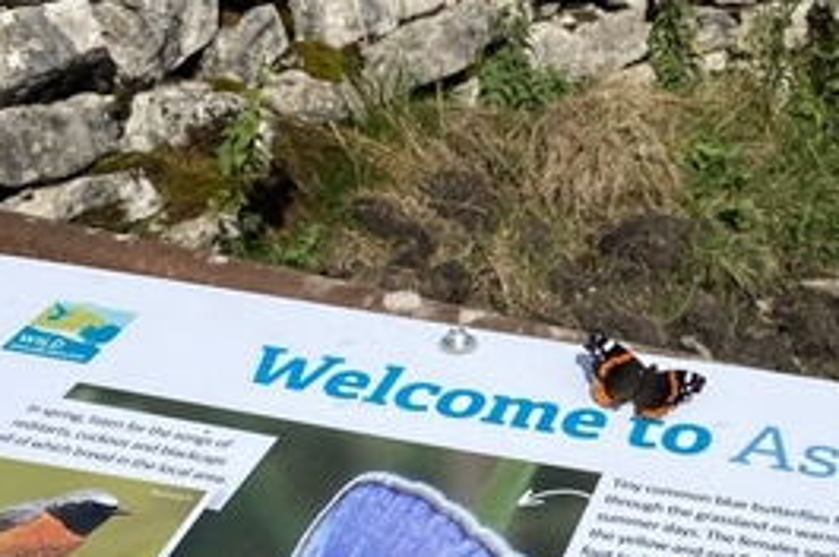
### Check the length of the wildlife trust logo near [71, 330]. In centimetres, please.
5.9

